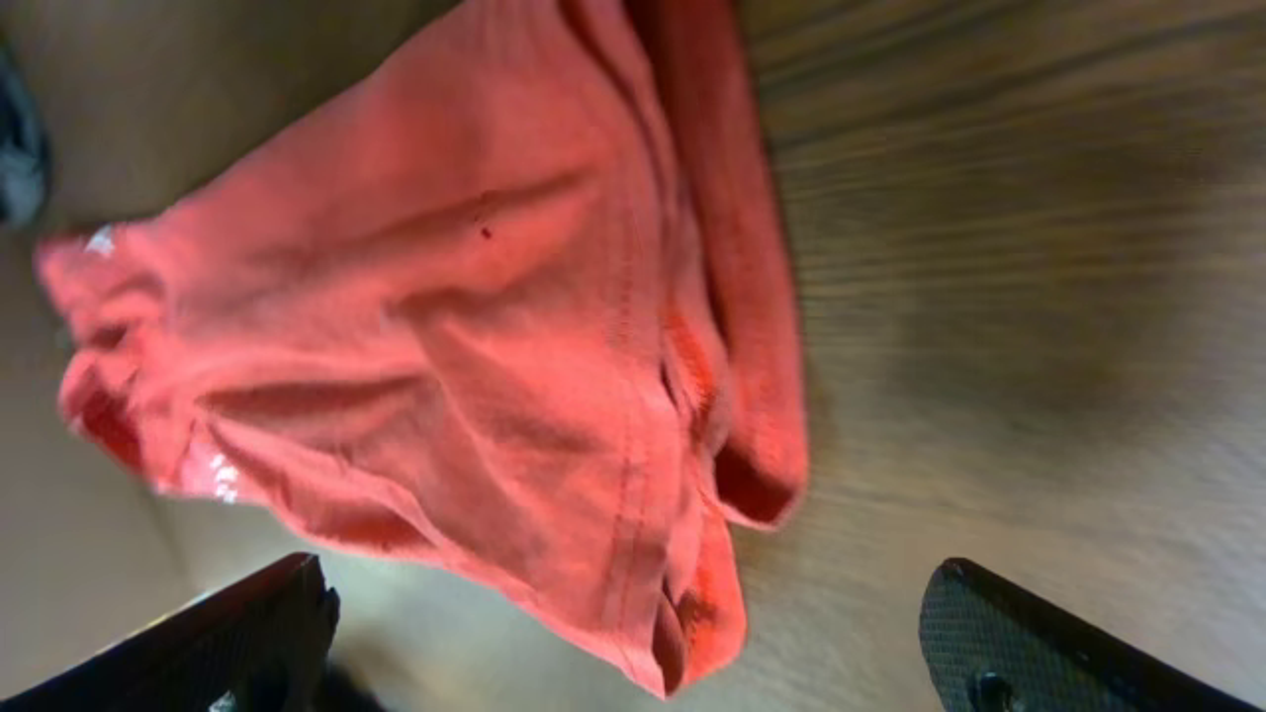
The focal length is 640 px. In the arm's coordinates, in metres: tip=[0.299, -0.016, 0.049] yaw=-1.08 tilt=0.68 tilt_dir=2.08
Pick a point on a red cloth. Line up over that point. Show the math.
Red cloth: pixel (438, 339)
Going straight down, the gripper lands at: (803, 426)
Offset right in the picture ≈ -0.100 m
Offset up in the picture ≈ -0.001 m
Picture right, in the arm's axes = (cos(yaw), sin(yaw)) = (cos(-1.08), sin(-1.08)) = (0.471, -0.882)
Picture up, in the arm's axes = (-sin(yaw), cos(yaw)) = (0.882, 0.471)
Move = offset right × picture right + offset up × picture up = -0.100 × (0.471, -0.882) + (-0.001) × (0.882, 0.471) = (-0.048, 0.088) m
Goal = tip + move = (0.299, -0.016) + (-0.048, 0.088) = (0.251, 0.072) m
Length of the move = √((-0.048)² + 0.088²) = 0.100 m
Already lined up (within 0.02 m)? 0.100 ≥ 0.02, so no
